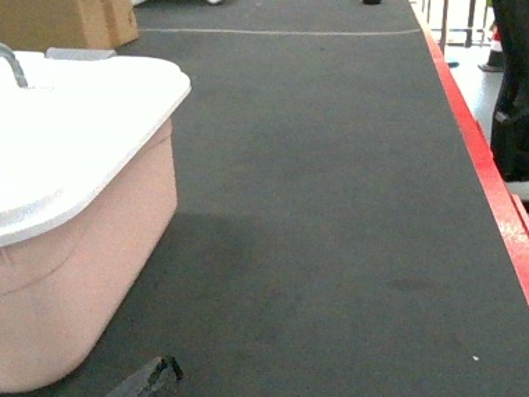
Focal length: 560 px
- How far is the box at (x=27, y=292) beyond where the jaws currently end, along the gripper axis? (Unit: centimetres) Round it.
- About 19 cm.
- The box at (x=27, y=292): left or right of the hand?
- Left.
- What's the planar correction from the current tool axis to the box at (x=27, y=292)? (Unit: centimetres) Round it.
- Left 20 cm and down 11 cm.
